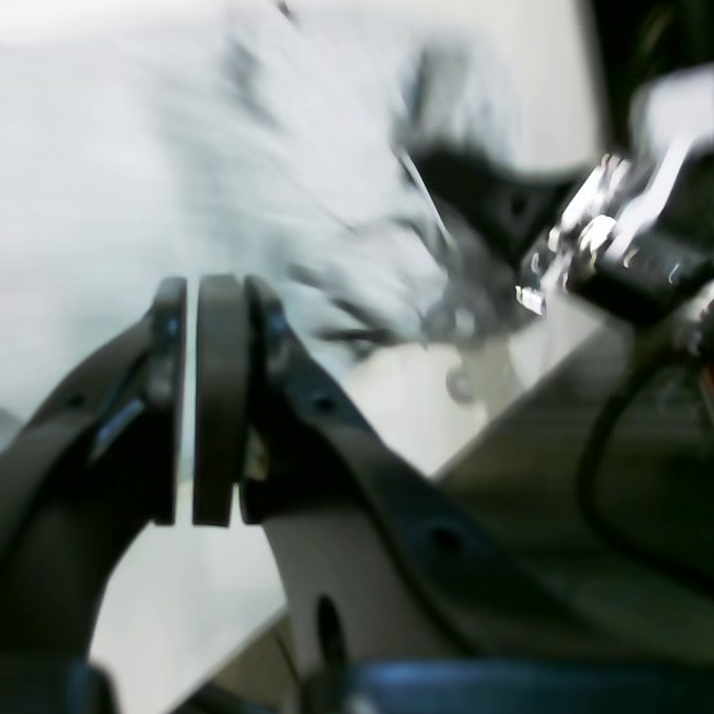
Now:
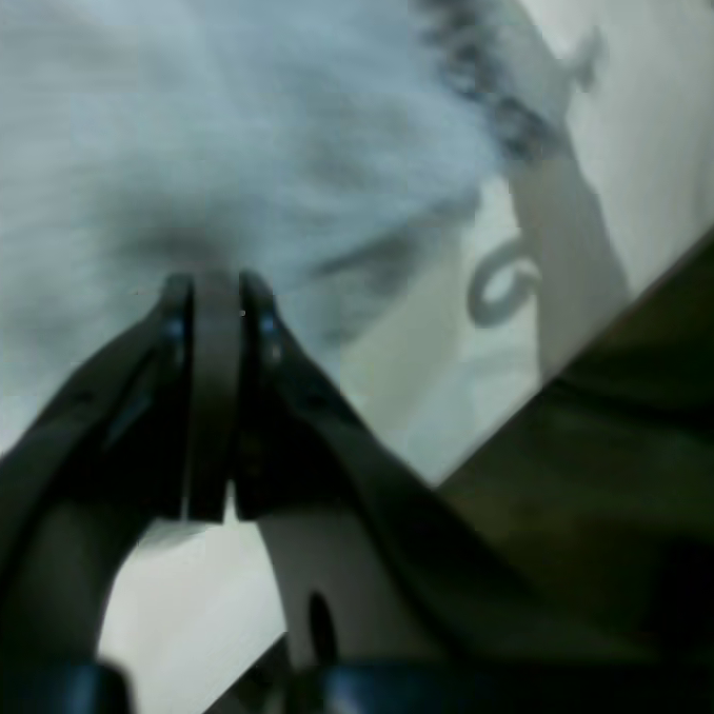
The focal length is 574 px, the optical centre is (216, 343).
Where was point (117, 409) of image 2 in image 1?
on the gripper
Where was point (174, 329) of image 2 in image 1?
on the gripper
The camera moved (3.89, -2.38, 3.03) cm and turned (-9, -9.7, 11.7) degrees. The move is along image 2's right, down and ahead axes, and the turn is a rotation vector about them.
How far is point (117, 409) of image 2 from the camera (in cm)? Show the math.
Same point in image 1: it moves with the camera, so can't triangulate
Depth ~ 8.4 cm
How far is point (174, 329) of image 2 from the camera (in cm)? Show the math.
Same point in image 1: it moves with the camera, so can't triangulate
Depth ~ 9.8 cm
